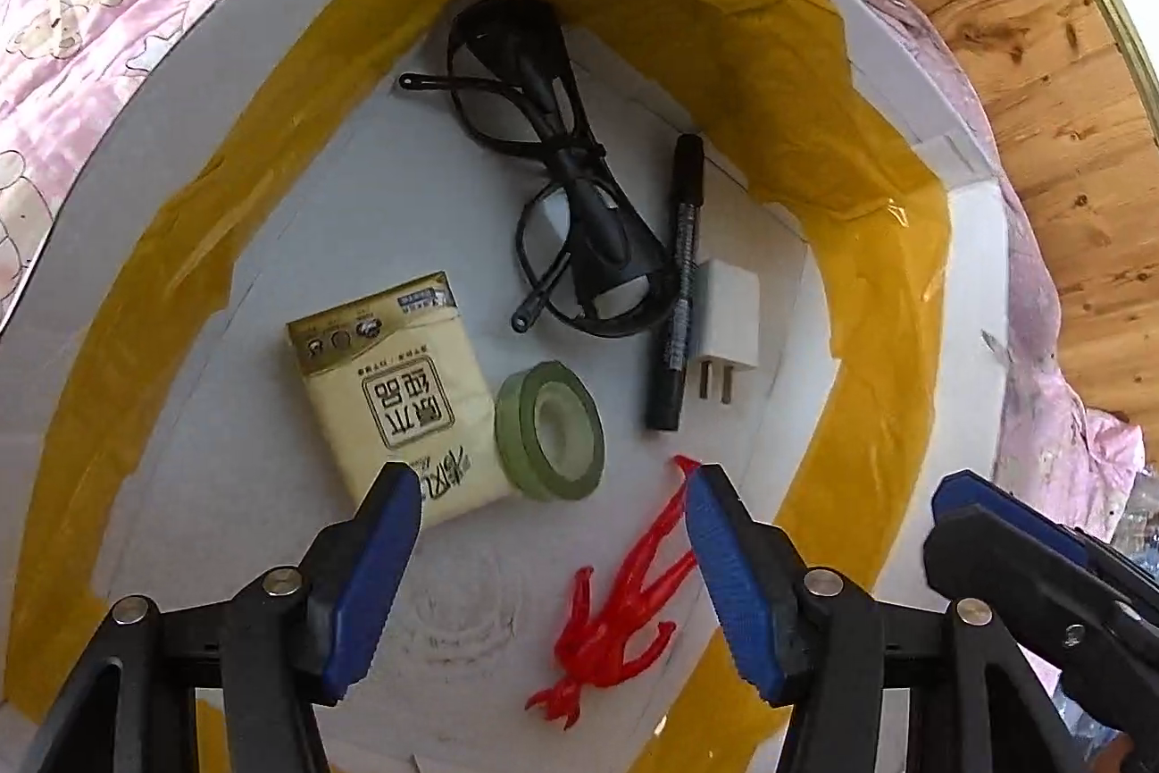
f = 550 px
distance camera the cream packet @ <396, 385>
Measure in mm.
160
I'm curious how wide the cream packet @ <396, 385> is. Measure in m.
0.052
